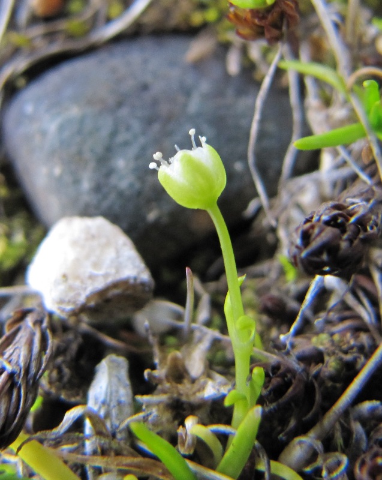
please estimate depth for the small green flower bud at column 192, row 175
Give it in inches. Roughly is fine. Digits only.
=> 1
Let me know the depth of the green plant shoot at column 204, row 194. Give it in inches. Roughly is fine. Digits only.
=> 1
